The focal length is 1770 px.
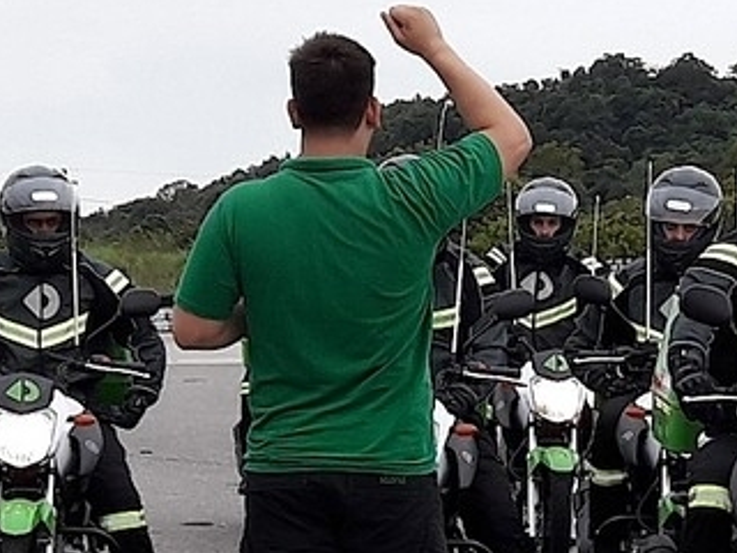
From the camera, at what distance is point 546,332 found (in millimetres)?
8689

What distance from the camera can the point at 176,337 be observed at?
175 inches

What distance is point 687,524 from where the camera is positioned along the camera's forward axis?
18.2 feet

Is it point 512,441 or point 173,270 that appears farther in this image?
point 173,270

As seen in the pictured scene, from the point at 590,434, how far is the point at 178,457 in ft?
23.1

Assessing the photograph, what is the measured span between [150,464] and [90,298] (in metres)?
7.05

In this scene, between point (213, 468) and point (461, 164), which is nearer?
point (461, 164)

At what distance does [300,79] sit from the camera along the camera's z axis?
4367 millimetres

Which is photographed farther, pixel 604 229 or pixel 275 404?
pixel 604 229

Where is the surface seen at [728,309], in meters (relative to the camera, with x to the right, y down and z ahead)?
(1.00, 0.09, 4.88)

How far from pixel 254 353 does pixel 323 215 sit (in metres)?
0.40

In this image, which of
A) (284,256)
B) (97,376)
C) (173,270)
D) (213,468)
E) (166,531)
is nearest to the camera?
(284,256)

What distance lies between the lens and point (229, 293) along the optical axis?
14.3 feet

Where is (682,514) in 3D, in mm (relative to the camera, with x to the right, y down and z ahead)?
(1068, 808, 5955)

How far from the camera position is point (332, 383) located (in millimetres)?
4334

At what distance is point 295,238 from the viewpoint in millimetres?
4295

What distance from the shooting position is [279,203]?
4.31m

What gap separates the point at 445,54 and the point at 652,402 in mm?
2736

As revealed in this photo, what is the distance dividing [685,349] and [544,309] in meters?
3.29

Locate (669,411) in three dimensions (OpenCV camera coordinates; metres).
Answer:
(1.05, 0.47, 6.17)

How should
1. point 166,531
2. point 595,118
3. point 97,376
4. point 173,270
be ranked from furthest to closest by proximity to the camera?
1. point 173,270
2. point 595,118
3. point 166,531
4. point 97,376

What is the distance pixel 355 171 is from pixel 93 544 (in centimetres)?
278

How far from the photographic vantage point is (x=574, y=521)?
824 cm
